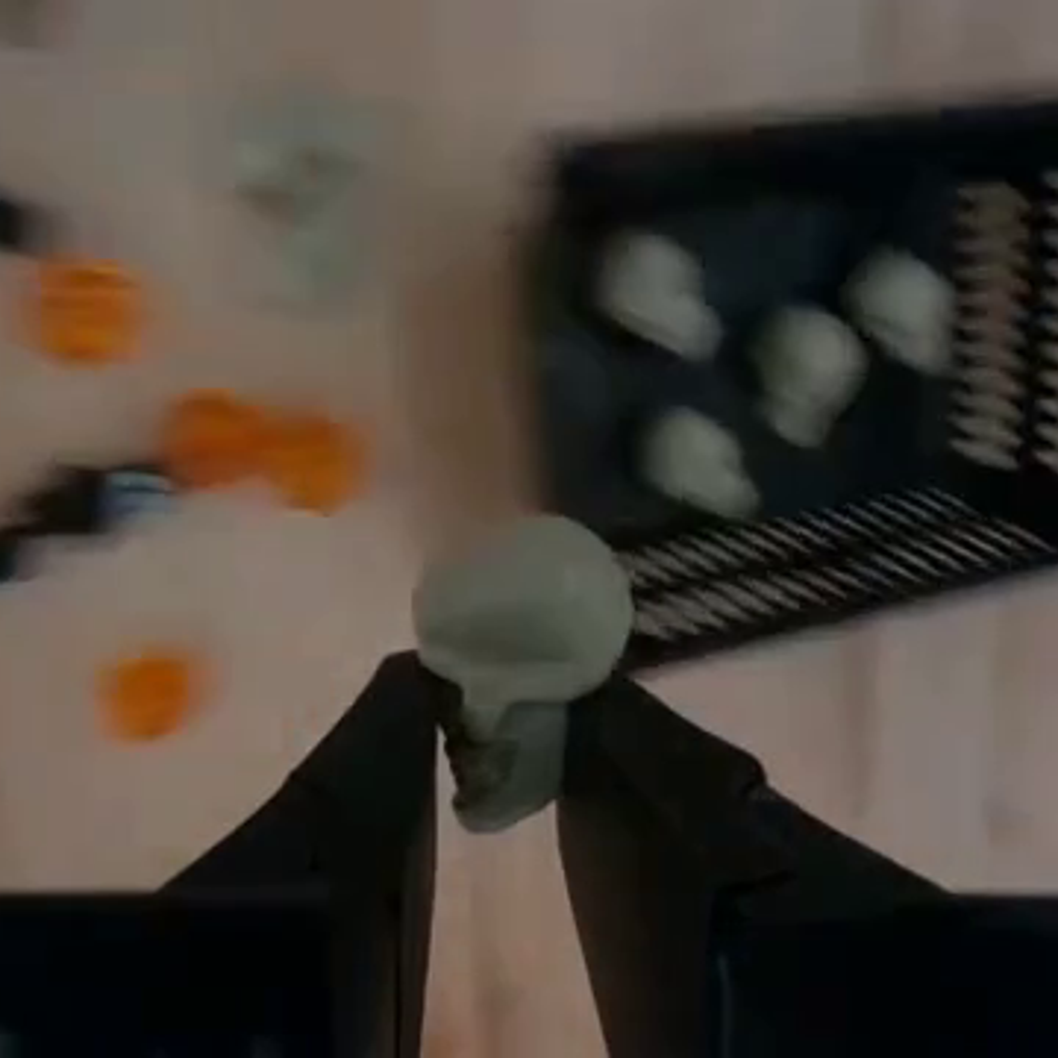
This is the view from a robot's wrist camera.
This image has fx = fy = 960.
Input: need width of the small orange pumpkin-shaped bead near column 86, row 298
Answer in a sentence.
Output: The span of the small orange pumpkin-shaped bead near column 86, row 298 from edge to edge is 2.4 cm.
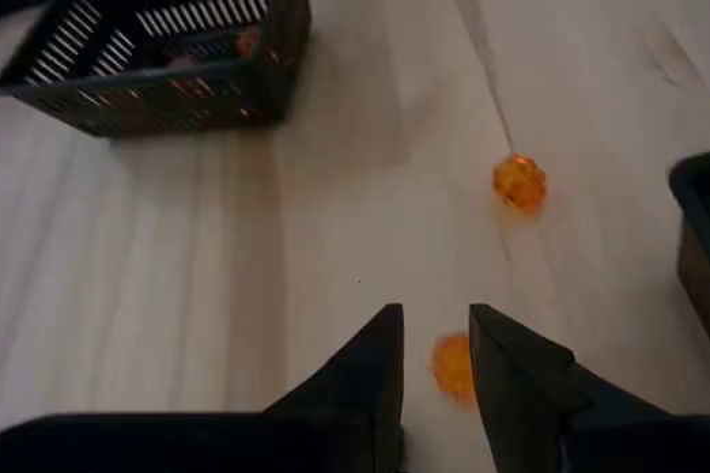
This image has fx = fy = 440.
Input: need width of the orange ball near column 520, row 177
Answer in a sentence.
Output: The span of the orange ball near column 520, row 177 from edge to edge is 1.9 cm.
